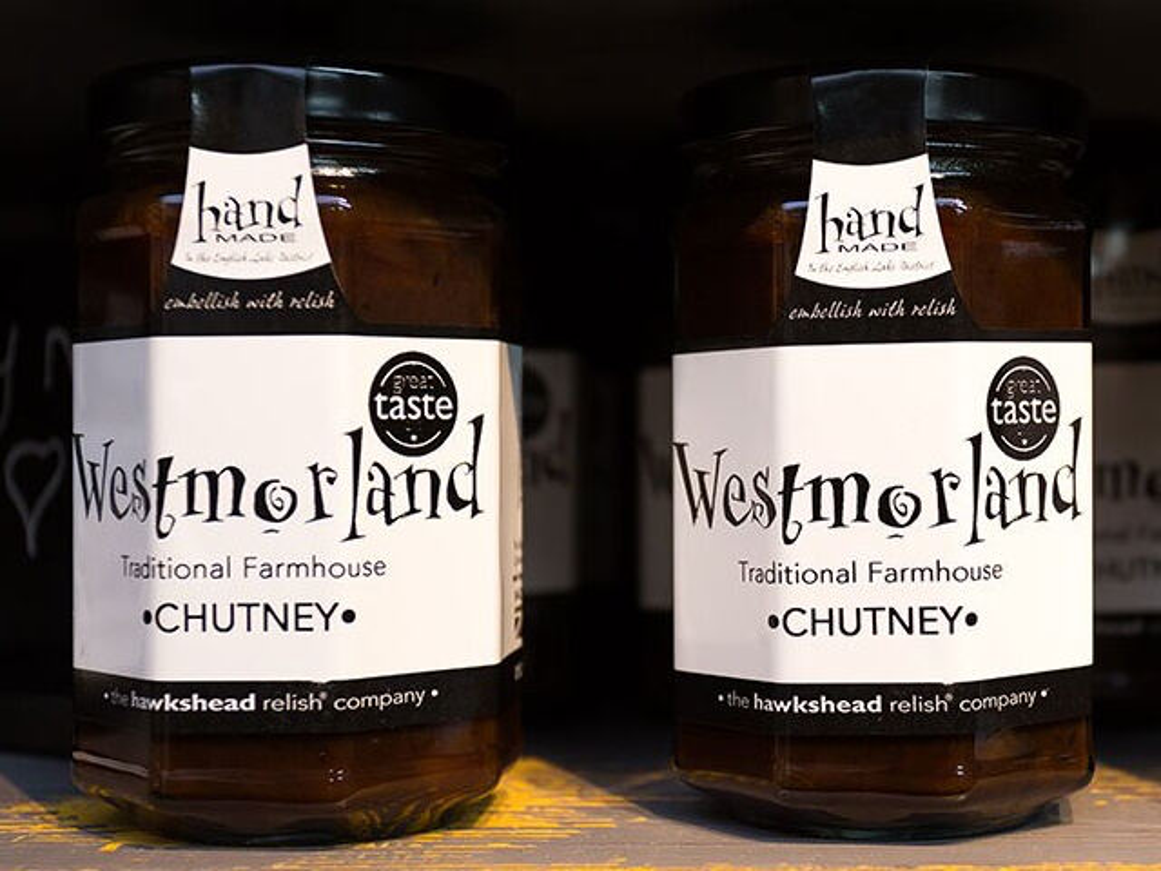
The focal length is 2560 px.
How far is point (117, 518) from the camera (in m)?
0.397
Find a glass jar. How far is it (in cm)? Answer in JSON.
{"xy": [296, 450], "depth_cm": 38.6}
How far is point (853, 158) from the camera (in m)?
0.391
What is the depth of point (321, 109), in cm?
38.8
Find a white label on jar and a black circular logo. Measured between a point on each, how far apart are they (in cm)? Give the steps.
White label on jar: pixel (294, 507), depth ~ 38.7 cm
Black circular logo: pixel (1024, 409), depth ~ 39.4 cm
Offset across the image ~ 11.2 cm
Depth offset = 39.4 - 38.7 = 0.7 cm
Total distance = sqrt(offset across the image**2 + depth offset**2) = sqrt(11.2**2 + 0.7**2) = 11.2 cm
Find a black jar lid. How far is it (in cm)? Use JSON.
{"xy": [321, 98], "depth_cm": 38.8}
